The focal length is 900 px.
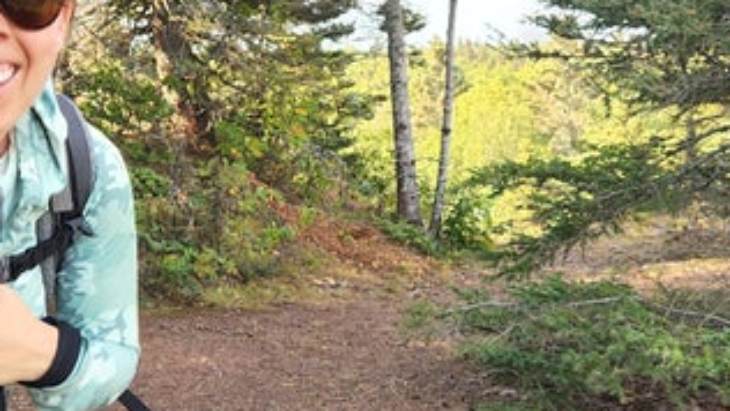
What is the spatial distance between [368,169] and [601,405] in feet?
39.4

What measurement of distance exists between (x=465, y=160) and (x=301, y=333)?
25901mm

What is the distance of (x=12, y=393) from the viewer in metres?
6.56

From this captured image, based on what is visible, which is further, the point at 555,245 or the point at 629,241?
the point at 629,241

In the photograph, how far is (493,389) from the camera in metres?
6.46

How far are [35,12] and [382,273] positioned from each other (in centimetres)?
1153

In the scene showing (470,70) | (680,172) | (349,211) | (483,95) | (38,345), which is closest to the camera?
(38,345)

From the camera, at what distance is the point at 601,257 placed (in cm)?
1417

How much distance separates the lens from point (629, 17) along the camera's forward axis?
6.85m

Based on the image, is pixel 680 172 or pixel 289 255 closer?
pixel 680 172

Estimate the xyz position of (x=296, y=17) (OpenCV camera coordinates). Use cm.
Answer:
(-101, -277, 1304)

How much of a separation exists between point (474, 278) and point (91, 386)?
1156 centimetres

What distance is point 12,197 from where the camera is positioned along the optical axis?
153cm

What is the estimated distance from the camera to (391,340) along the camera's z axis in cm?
848

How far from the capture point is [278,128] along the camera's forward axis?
10638 millimetres

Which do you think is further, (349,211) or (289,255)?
(349,211)

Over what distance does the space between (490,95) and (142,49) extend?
34610 mm

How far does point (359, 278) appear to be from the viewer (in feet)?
40.4

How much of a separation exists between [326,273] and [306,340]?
11.4 feet

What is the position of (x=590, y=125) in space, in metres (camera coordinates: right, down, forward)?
(9.19, -3.34, 37.88)

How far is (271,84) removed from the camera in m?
9.60

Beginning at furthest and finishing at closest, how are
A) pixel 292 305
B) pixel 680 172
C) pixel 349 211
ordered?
pixel 349 211 > pixel 292 305 > pixel 680 172

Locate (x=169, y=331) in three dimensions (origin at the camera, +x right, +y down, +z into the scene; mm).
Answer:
(-1875, 1196, 8577)
